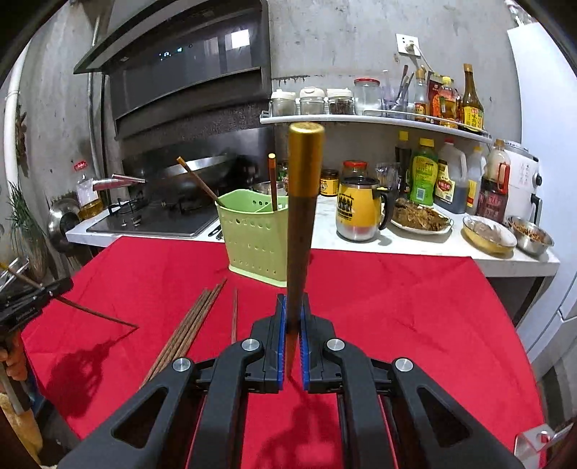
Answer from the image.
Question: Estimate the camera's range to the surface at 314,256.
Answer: The camera is 43.5 cm from the surface at 314,256.

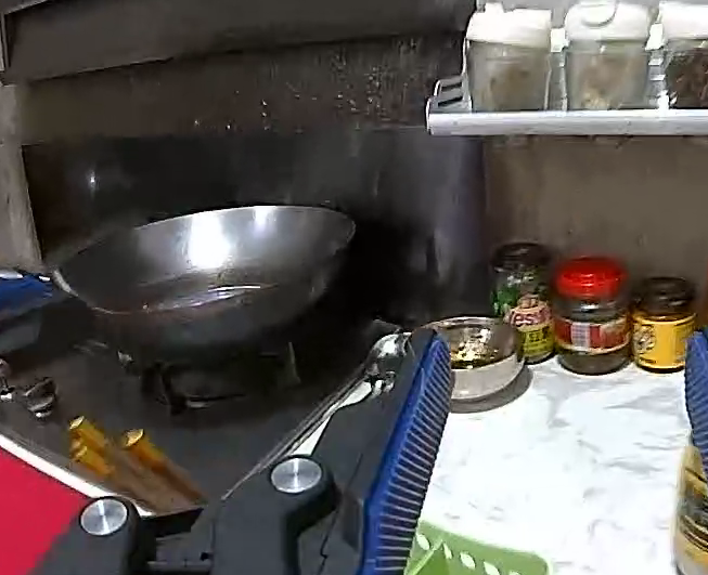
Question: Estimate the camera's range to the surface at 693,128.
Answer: The camera is 48.9 cm from the surface at 693,128.

